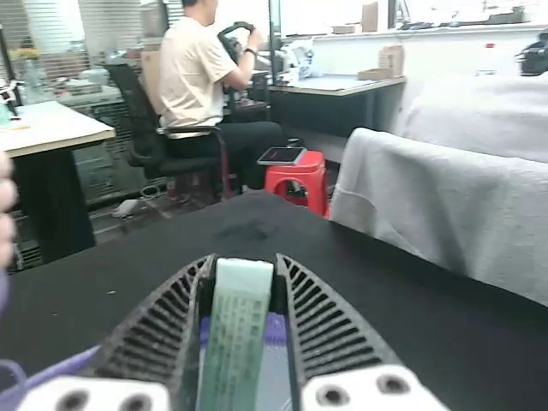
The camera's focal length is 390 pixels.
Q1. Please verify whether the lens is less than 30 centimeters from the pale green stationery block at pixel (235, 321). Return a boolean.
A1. true

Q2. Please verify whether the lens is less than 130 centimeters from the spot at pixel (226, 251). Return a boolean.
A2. true

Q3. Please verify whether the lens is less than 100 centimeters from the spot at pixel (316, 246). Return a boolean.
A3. true

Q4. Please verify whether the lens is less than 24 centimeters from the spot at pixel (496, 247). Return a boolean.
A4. false

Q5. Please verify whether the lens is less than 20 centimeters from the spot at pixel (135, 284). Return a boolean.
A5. false

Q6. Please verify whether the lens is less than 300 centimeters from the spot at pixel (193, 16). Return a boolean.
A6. true

